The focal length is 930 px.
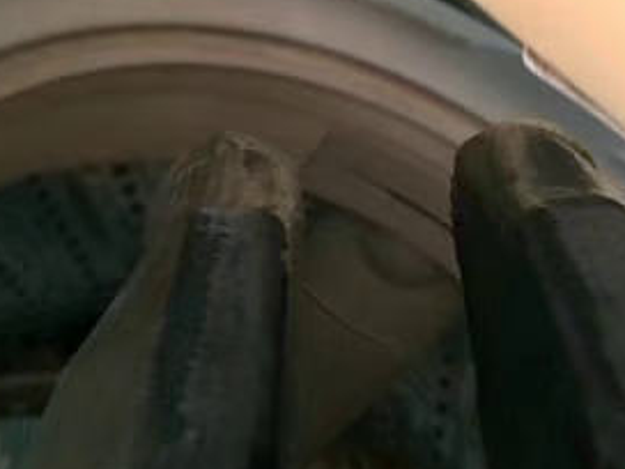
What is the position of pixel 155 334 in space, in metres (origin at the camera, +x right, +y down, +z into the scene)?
(-0.011, 0.007, 0.065)

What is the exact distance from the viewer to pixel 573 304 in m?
0.07

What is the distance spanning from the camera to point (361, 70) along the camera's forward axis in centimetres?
31.6

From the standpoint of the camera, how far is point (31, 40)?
0.27 metres

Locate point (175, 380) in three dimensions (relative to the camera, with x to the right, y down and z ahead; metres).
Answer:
(-0.009, 0.009, 0.062)

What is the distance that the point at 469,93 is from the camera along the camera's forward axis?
1.034 ft

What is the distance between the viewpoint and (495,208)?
0.248ft

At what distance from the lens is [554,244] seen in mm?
71

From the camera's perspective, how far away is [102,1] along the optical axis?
28.4 centimetres

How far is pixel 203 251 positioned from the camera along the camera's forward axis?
71 millimetres

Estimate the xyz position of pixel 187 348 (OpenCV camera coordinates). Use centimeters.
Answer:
(-0.8, 0.7, 6.4)

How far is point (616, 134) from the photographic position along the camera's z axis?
30.7 centimetres

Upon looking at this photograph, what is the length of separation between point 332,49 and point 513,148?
235 mm
